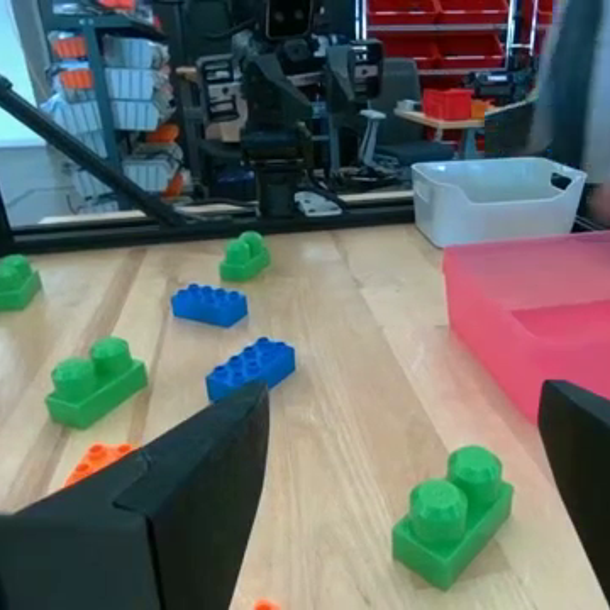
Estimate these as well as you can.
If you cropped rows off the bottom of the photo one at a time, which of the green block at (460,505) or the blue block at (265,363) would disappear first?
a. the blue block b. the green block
b.
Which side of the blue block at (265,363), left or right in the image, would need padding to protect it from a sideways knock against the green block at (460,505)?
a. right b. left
a.
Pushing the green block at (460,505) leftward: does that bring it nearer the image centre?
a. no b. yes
b.
